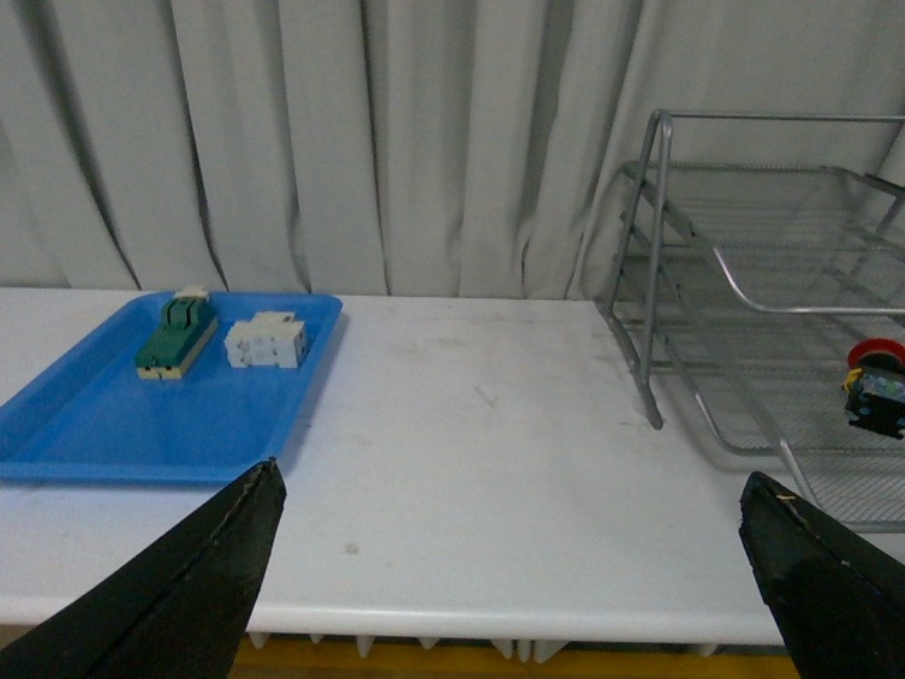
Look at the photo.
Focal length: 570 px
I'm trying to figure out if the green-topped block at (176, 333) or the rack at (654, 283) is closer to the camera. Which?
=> rack
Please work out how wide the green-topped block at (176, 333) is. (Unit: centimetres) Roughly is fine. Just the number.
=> 6
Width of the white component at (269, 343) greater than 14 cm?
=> No
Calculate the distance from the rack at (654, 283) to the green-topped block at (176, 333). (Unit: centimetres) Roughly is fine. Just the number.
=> 50
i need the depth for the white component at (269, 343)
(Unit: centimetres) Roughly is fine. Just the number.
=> 59
